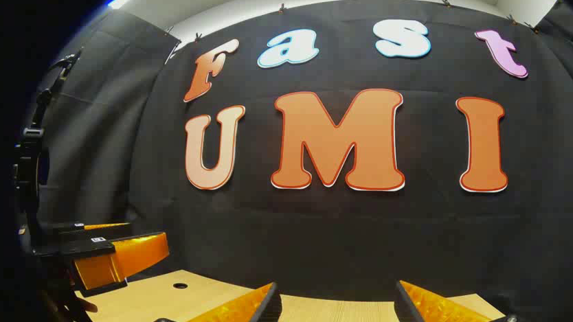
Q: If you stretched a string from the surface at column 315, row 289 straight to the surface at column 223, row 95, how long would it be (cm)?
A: Looks like 78.9 cm.
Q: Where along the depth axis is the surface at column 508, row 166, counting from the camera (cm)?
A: Somewhere near 36.4 cm.
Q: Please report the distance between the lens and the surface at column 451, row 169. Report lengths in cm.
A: It's 43.8 cm away.
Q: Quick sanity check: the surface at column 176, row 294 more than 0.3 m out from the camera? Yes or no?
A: yes
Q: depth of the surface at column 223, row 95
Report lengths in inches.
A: The camera is 29.5 in from the surface at column 223, row 95.
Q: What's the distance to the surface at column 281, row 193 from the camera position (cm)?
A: 60.9 cm or so.
